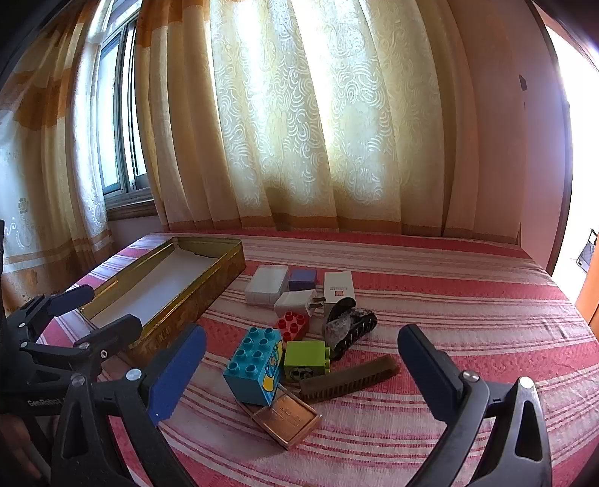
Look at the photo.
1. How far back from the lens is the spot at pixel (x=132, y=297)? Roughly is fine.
Looks like 33 cm.
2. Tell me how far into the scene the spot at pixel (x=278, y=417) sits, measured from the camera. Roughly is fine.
It's roughly 15 cm from the lens.
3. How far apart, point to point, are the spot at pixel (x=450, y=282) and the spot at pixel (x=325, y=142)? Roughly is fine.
Just about 37 cm.
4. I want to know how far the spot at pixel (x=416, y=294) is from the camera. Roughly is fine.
Depth: 31 cm.
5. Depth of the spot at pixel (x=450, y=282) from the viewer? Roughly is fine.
Roughly 32 cm from the viewpoint.
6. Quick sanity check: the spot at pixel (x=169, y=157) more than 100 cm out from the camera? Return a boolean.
False
